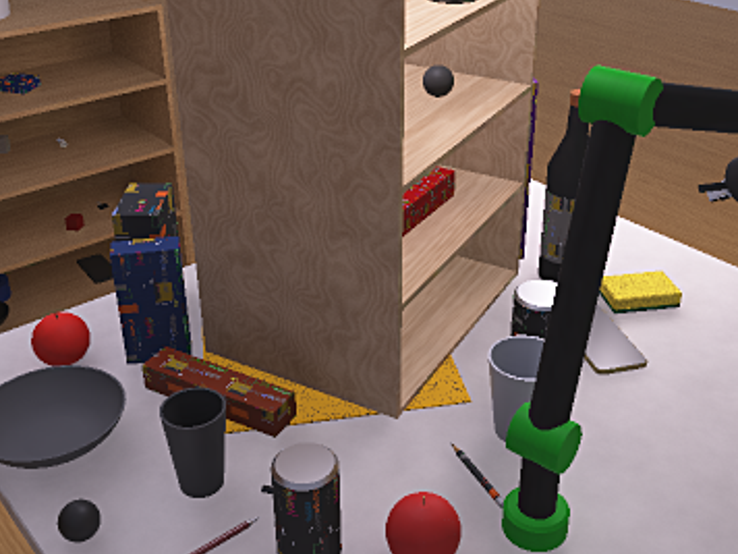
between the box at (x=150, y=297) and point (x=620, y=189) which is further from camera
Answer: the box at (x=150, y=297)
between point (x=92, y=264) and point (x=573, y=164) which is further from camera
Answer: point (x=92, y=264)
between point (x=297, y=362) and point (x=610, y=179) which is further from camera
Answer: point (x=297, y=362)
Give me the depth of point (x=618, y=335). [centimeters] Roughly is fine.
Answer: 128cm
Could you check if point (x=206, y=335) is closer to the camera than 200cm?
Answer: yes
Length of the straight line joining the box at (x=150, y=297) and point (x=206, y=335)? [centimeters] Roughly is fine.
Answer: 10cm
how far between point (x=618, y=335) and point (x=573, y=164)
[centimeters] Roughly is fine.
Answer: 25cm
What's the distance between point (x=92, y=264) and point (x=610, y=179)? [centimeters] Roughly is fine.
Answer: 221cm
